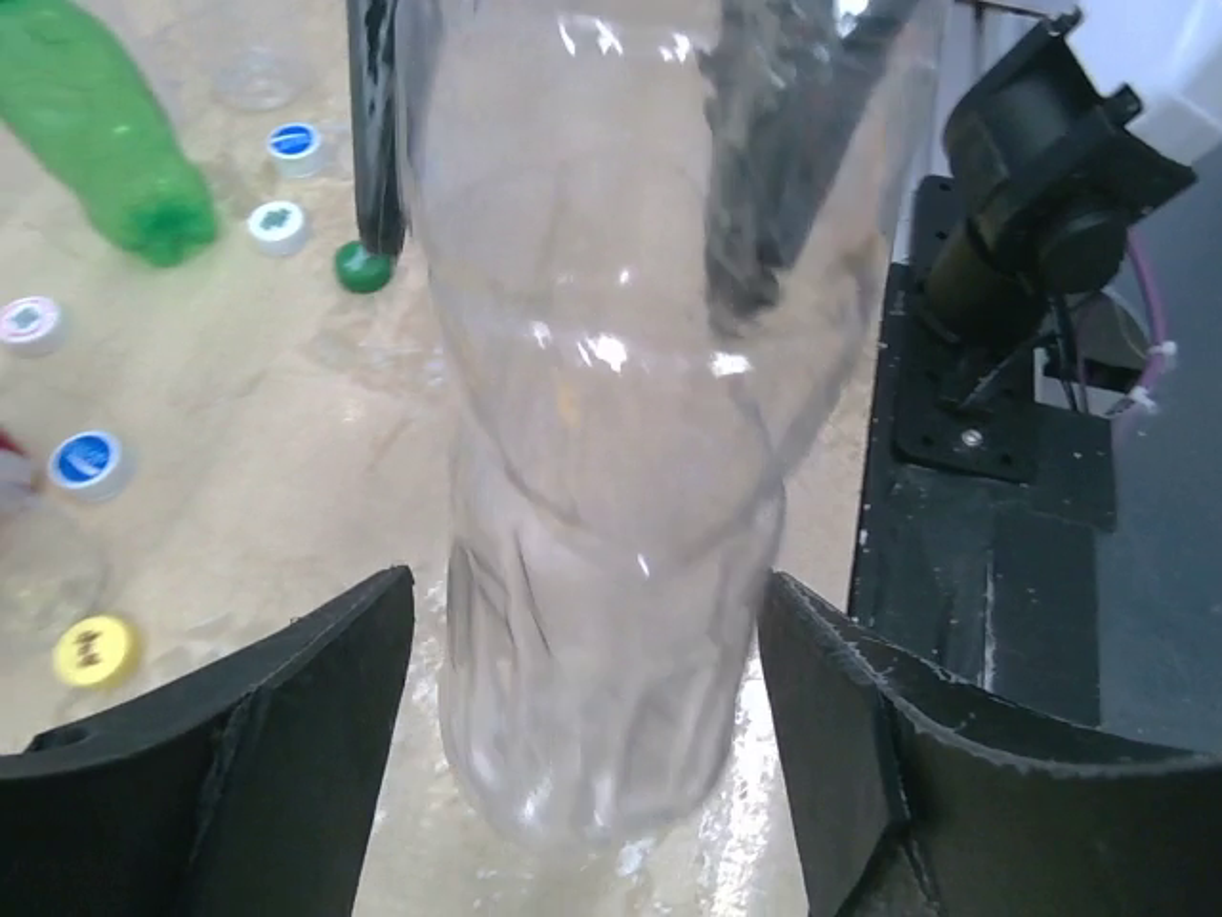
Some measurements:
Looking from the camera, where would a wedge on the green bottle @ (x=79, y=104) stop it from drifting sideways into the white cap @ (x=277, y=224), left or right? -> right
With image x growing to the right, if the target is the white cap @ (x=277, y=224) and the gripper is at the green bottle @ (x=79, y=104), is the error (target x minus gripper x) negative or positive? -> positive
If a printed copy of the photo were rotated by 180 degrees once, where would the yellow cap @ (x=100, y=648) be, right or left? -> right
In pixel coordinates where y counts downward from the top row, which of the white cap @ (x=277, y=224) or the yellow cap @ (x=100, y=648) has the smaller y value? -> the white cap
